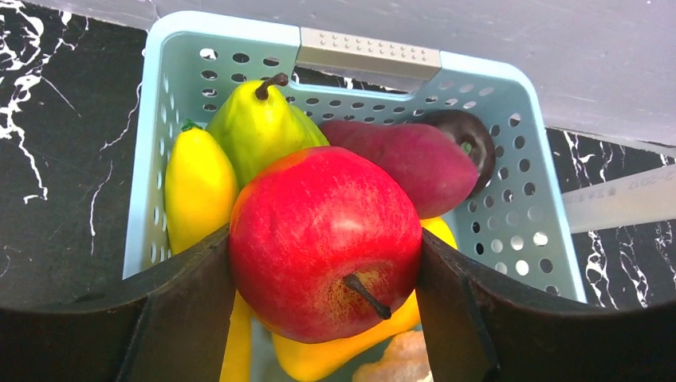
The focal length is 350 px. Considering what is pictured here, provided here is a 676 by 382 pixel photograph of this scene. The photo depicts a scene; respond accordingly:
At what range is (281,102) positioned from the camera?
5.78 inches

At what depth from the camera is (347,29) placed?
0.739ft

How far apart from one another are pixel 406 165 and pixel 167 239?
0.378 ft

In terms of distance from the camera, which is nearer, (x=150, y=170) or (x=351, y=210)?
(x=351, y=210)

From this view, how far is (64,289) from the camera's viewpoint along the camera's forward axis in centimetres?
17.8

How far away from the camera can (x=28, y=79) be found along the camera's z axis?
0.651 ft

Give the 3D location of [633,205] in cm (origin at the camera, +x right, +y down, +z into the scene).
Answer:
(15.3, 0.6, 17.3)

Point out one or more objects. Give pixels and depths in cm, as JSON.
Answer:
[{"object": "pear", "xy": [259, 131], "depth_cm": 14.4}, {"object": "red apple", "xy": [324, 238], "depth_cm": 10.2}, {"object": "light-blue basket", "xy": [518, 215], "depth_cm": 21.6}]

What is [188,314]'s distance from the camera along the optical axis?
89 millimetres

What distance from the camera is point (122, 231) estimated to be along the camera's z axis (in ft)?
0.634

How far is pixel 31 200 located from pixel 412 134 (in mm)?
206

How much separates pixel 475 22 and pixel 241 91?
6.44 inches

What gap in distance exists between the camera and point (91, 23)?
218 millimetres

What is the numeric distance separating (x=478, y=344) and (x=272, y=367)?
148mm

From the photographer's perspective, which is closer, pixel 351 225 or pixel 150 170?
pixel 351 225

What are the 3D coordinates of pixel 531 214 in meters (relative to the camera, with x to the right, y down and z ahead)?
(0.121, 0.012, 0.208)

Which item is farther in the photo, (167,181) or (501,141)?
(501,141)

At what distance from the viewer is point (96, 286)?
0.183 meters
